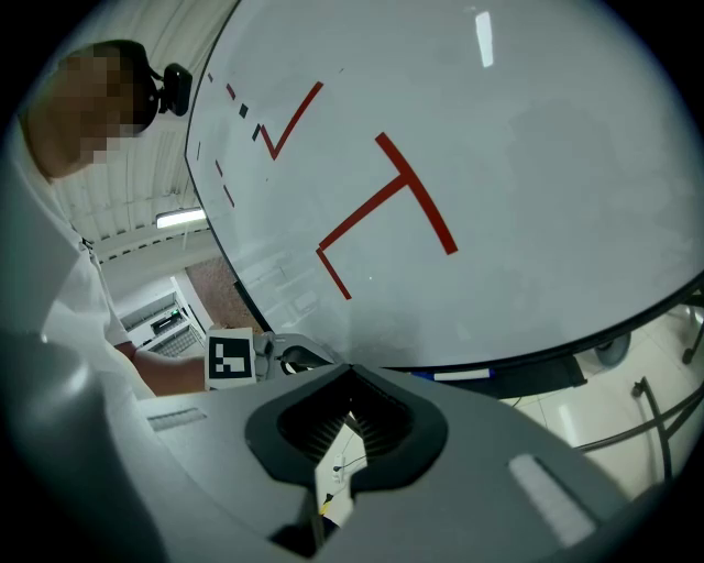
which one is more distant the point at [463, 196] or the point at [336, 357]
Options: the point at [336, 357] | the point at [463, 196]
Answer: the point at [336, 357]
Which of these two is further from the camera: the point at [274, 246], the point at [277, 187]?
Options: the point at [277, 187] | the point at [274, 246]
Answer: the point at [274, 246]
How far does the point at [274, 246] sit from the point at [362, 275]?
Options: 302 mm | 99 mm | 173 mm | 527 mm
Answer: 173 mm
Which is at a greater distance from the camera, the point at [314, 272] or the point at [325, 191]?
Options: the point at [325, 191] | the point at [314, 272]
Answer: the point at [314, 272]
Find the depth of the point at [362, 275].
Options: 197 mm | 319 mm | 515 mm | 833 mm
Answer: 197 mm
